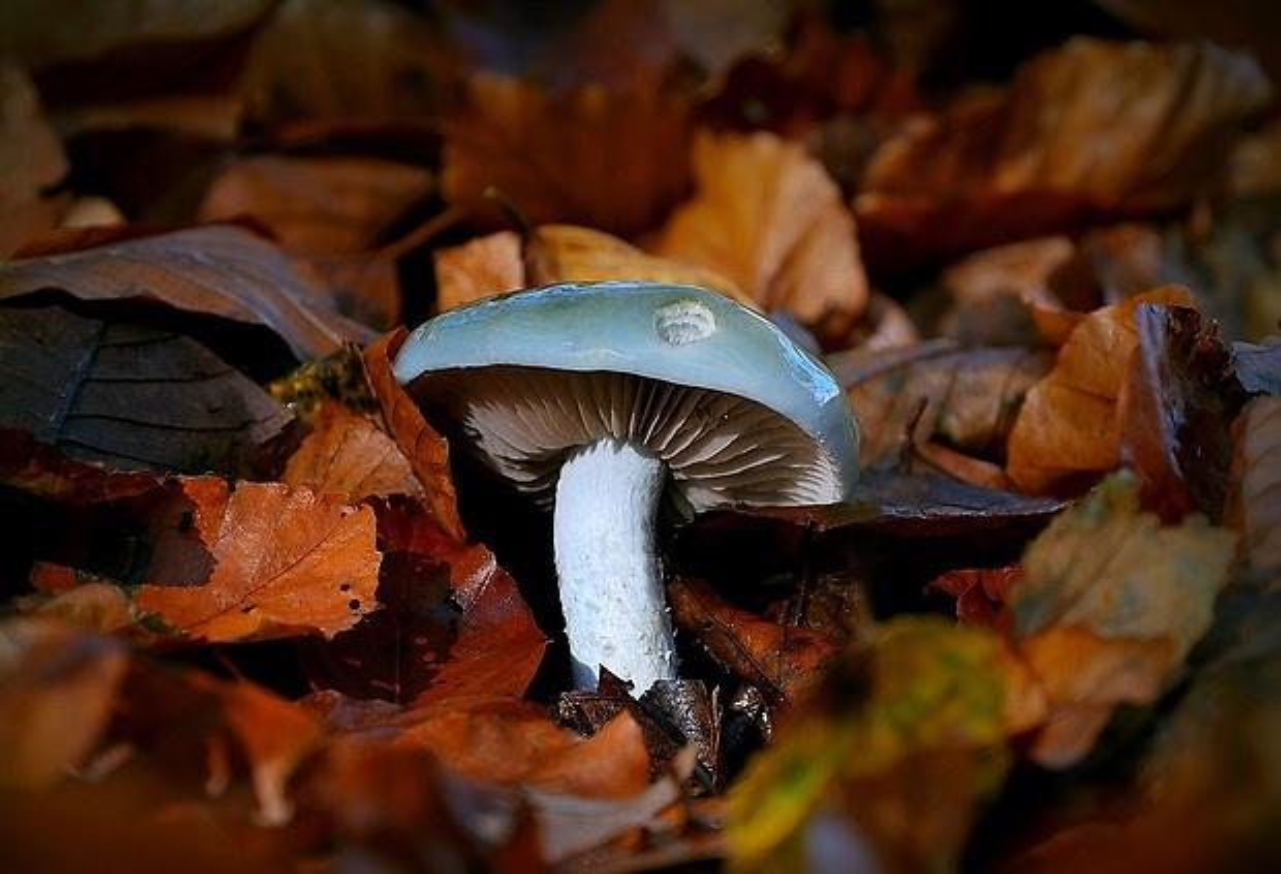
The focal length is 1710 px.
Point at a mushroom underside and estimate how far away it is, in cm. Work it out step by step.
Pixel: (637, 416)
Endpoints: (414, 395), (835, 470)
Size in pixels = √((835 − 414)² + (470 − 395)²) = 428 px
Physical size ≈ 4.9 cm
Distance from the camera = focal length × physical size / size in pixels = 1710 × 4.9 / 428 = 19.6 cm
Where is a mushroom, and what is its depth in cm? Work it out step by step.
Pixel: (629, 434)
Endpoints: (401, 352), (839, 501)
Size in pixels = √((839 − 401)² + (501 − 352)²) = 463 px
Physical size ≈ 5.1 cm
Distance from the camera = focal length × physical size / size in pixels = 1710 × 5.1 / 463 = 18.8 cm
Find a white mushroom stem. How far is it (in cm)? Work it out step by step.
Pixel: (612, 565)
Endpoints: (602, 439), (635, 693)
Size in pixels = √((635 − 602)² + (693 − 439)²) = 256 px
Physical size ≈ 2.9 cm
Distance from the camera = focal length × physical size / size in pixels = 1710 × 2.9 / 256 = 19.4 cm
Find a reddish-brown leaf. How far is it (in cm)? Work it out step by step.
Pixel: (569, 153)
Endpoints: (447, 141), (684, 164)
Size in pixels = √((684 − 447)² + (164 − 141)²) = 238 px
Physical size ≈ 4.0 cm
Distance from the camera = focal length × physical size / size in pixels = 1710 × 4.0 / 238 = 28.7 cm
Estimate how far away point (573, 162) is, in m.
0.283
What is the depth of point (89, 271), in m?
0.200
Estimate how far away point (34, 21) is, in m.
0.288
